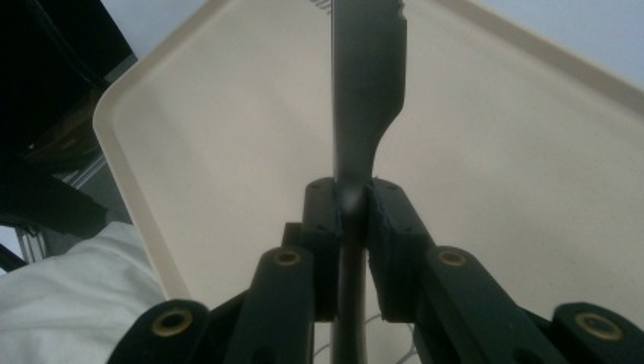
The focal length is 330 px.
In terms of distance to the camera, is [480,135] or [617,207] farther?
[480,135]

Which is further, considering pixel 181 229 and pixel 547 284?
pixel 181 229

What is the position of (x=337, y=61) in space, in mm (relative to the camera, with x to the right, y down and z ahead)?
(4, -28, 75)

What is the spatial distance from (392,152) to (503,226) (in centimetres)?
7.2

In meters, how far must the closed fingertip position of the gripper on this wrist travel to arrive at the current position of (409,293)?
0.05

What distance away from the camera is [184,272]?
220 mm

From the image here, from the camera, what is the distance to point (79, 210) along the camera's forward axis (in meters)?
0.43

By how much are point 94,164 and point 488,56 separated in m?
1.31

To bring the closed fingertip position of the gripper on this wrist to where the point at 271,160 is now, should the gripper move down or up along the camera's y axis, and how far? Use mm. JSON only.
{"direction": "up", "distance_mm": 22}

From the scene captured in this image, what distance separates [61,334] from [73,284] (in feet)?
0.14

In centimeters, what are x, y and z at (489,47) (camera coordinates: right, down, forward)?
(10.4, -8.3, 20.3)

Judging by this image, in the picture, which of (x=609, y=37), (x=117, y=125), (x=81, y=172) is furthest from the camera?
(x=81, y=172)

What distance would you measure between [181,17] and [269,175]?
0.20m

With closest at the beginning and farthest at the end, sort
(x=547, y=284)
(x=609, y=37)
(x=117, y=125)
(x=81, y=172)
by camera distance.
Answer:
1. (x=547, y=284)
2. (x=609, y=37)
3. (x=117, y=125)
4. (x=81, y=172)

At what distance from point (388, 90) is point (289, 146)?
15.2 cm

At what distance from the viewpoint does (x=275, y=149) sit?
0.23 metres

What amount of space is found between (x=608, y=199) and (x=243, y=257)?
0.20 m

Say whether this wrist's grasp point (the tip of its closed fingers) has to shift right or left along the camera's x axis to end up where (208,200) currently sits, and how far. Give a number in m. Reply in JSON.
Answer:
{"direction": "left", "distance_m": 0.088}

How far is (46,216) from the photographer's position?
405mm

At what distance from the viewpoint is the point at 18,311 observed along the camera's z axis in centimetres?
27.2

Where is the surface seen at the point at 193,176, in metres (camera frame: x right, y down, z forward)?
(-0.094, -0.004, 0.243)

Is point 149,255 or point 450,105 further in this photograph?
point 149,255

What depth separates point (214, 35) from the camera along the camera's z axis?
0.29m

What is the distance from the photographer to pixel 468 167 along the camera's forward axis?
18.3 centimetres

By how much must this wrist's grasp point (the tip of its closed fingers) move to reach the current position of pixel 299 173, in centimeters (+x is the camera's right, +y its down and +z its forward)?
(-2.3, -1.2, 10.4)

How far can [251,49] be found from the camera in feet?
0.88

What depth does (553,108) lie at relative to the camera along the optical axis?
17.9cm
